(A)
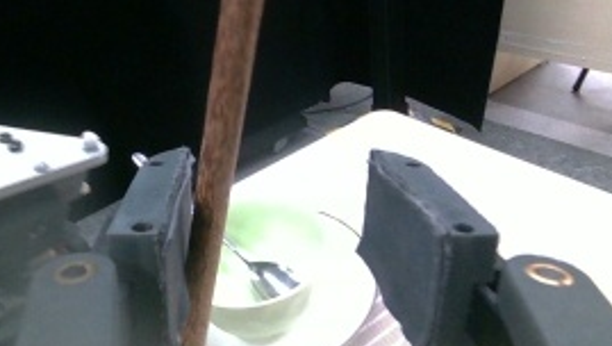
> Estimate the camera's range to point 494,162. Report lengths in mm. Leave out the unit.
546
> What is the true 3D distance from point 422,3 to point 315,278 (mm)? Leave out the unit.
1325
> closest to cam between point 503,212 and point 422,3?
point 503,212
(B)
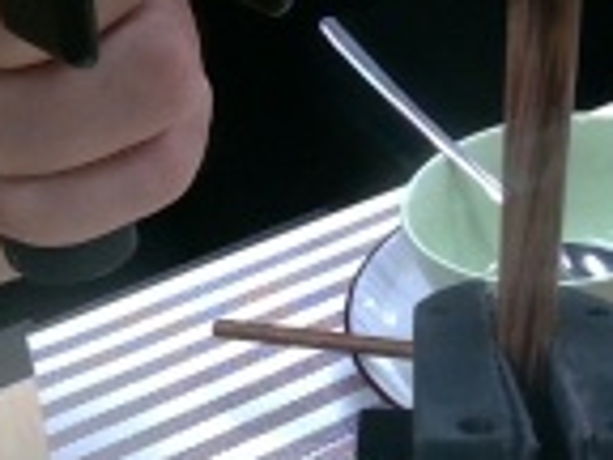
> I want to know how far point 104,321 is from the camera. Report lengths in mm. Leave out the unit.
478
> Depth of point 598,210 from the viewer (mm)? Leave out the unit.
380
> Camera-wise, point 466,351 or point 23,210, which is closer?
point 466,351
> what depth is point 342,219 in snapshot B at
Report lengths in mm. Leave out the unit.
504
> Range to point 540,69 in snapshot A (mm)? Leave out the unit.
2141
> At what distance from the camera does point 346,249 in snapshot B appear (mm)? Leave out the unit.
477
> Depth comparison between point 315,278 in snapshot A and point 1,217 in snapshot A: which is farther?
point 315,278 in snapshot A
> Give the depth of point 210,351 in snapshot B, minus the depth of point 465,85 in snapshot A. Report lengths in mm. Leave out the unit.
-1093
